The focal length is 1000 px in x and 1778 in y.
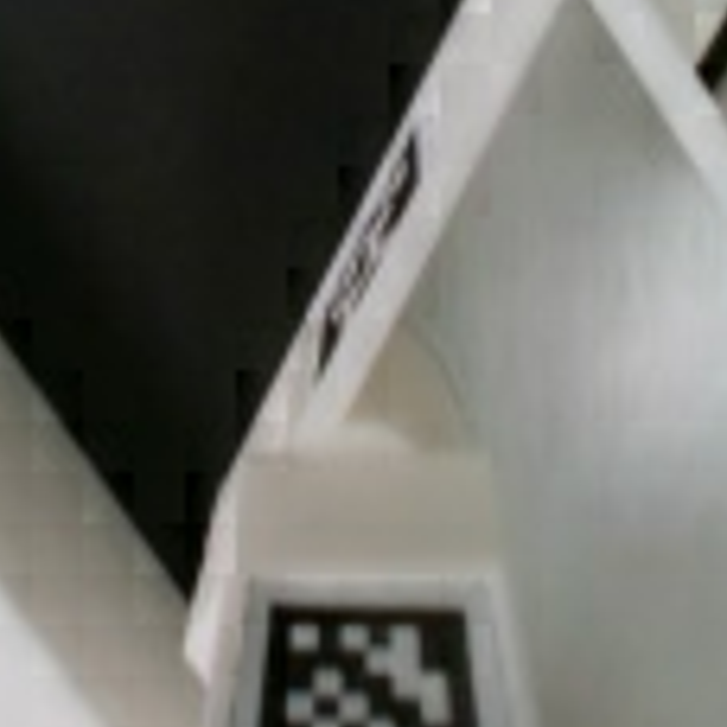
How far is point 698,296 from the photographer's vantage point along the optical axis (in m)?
0.150

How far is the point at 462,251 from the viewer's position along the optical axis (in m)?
0.149

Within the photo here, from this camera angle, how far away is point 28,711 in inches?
5.17

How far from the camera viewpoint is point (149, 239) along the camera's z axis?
151mm

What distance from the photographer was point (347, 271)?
0.138 metres

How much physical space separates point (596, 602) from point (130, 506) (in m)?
0.074

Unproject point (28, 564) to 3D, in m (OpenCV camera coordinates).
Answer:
(-0.046, 0.016, 0.135)

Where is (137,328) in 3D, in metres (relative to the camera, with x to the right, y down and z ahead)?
(-0.035, -0.003, 0.154)

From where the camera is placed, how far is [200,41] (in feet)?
0.477

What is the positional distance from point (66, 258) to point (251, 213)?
0.029 meters

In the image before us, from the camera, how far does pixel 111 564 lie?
0.147m

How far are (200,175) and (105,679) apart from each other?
0.144 feet

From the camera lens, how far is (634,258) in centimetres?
14.9

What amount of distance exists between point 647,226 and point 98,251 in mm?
81

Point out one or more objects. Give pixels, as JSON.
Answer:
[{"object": "tag", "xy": [373, 698]}]

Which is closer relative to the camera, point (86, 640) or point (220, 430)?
point (86, 640)
